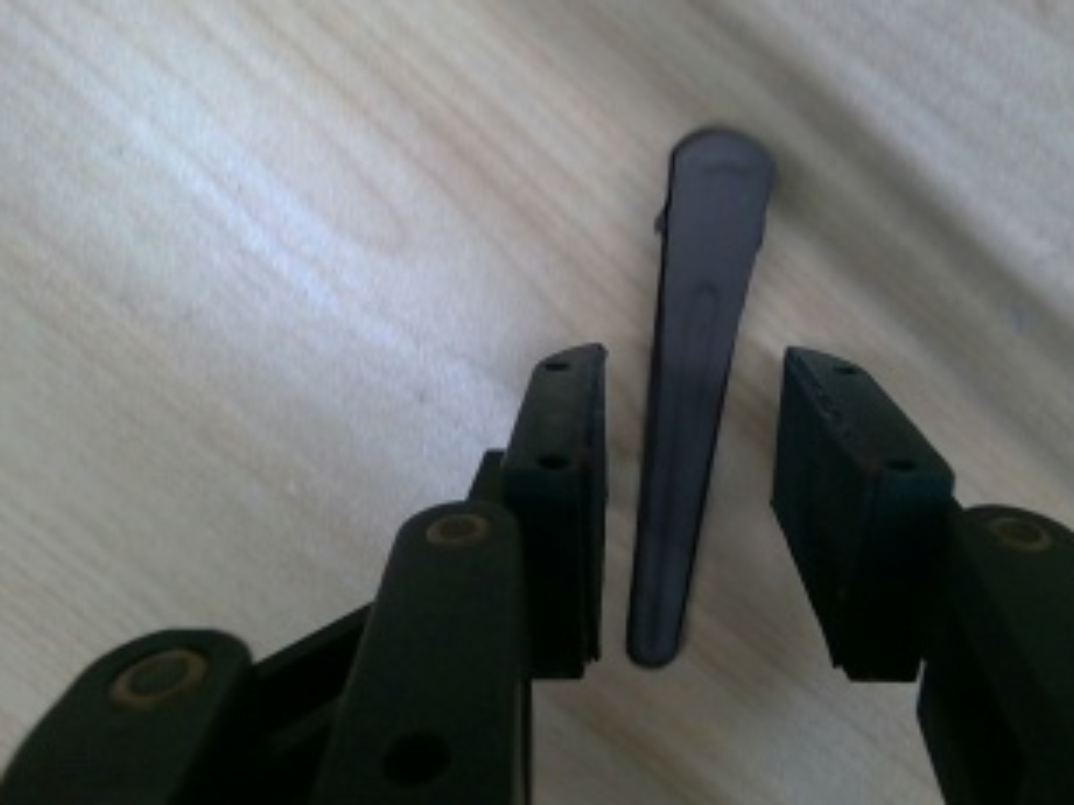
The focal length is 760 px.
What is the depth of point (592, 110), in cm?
10.4
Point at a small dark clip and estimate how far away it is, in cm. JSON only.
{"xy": [711, 218], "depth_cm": 10.2}
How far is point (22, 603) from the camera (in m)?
0.12
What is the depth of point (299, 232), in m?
0.11
